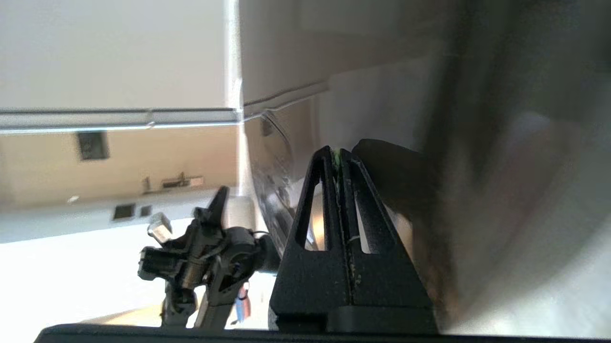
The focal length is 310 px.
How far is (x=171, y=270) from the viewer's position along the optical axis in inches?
21.19

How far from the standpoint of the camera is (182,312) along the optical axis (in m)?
0.557

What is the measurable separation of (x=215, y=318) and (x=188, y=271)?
11.5 centimetres

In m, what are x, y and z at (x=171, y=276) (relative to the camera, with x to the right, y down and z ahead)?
(-0.236, 0.183, 0.539)

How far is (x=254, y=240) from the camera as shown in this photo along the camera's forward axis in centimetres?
60.5

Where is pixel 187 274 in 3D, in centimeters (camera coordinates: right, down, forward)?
(-20.9, 18.1, 54.4)

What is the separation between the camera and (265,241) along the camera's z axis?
59.8 cm

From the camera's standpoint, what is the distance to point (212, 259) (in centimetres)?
55.6

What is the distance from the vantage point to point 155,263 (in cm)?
53.0

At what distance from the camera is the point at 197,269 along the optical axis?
1.796ft

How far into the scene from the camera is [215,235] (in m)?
0.539

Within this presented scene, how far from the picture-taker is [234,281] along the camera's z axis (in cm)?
57.6

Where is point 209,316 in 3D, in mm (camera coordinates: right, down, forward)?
(-180, 269, 571)
